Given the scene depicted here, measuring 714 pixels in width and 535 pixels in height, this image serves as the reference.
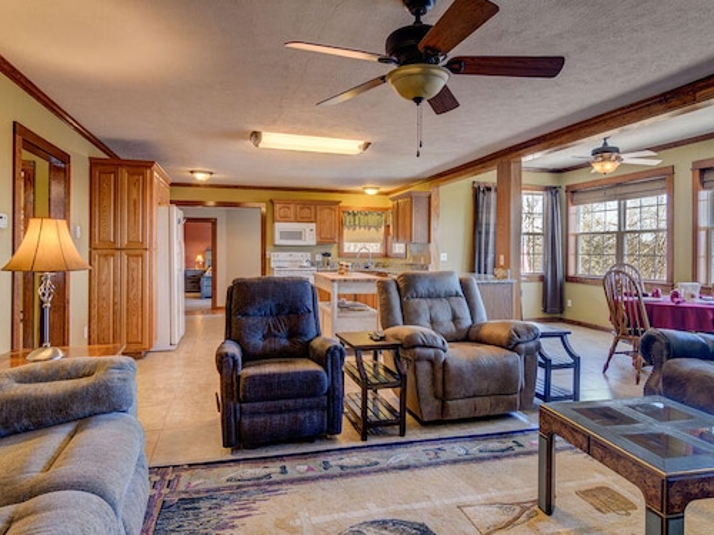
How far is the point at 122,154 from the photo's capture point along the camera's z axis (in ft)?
19.6

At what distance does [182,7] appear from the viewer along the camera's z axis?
7.88 feet

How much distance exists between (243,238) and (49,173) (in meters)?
5.47

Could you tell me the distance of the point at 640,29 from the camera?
2.62 metres

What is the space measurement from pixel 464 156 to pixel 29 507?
223 inches

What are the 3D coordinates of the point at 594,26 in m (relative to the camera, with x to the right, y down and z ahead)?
(1.33, -1.35, 2.58)

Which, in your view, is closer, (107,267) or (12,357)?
(12,357)

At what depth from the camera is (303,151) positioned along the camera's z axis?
5.48 m

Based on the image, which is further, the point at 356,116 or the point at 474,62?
the point at 356,116

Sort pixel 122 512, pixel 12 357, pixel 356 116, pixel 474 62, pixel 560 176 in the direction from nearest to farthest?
pixel 122 512
pixel 474 62
pixel 12 357
pixel 356 116
pixel 560 176

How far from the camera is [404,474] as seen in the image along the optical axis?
7.91ft

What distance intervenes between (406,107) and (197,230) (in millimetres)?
10361

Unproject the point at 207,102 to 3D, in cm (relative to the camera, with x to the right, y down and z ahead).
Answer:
(-126, -140, 388)

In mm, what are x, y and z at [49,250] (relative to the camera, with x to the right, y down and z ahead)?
(-1786, -100, 2663)

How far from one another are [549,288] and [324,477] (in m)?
6.30

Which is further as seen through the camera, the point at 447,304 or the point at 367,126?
the point at 367,126

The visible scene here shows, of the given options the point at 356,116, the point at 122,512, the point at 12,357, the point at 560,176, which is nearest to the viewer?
the point at 122,512

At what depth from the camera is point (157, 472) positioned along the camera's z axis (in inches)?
95.6

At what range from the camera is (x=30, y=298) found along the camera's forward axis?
439 centimetres

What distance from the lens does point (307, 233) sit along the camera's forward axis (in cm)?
837

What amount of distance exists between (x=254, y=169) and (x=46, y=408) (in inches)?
208

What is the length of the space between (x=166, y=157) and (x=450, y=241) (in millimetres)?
4465

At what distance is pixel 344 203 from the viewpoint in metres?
8.83
